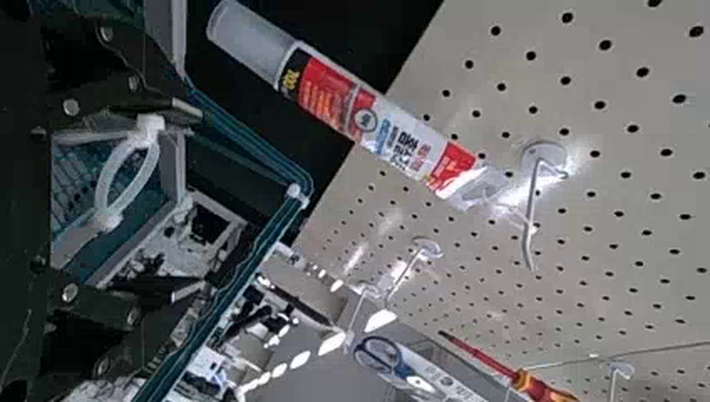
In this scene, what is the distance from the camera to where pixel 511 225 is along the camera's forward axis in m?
0.355

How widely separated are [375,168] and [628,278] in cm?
26.4

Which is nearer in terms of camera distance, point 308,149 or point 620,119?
point 620,119

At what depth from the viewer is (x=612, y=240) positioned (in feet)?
1.045

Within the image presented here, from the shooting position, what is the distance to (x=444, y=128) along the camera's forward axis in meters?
0.310

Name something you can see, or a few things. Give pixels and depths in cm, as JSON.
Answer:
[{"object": "red-and-white plastic tube", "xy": [369, 126], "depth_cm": 22.7}]

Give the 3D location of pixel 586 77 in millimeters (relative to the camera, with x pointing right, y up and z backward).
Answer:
(153, 81, -237)

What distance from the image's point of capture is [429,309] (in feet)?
1.748

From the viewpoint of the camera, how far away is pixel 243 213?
588 millimetres

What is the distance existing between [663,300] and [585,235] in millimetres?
108

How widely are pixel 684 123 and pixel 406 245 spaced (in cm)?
28.3

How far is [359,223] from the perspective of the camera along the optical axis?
18.01 inches

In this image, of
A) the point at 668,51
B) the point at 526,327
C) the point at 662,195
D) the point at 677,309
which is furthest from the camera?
the point at 526,327

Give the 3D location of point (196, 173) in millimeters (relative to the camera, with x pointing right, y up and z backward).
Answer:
(-264, 44, -601)

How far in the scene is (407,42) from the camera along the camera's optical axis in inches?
11.86

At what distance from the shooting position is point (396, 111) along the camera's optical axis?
22.2 centimetres

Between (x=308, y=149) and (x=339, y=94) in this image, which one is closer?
(x=339, y=94)

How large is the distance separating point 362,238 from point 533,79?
0.941ft
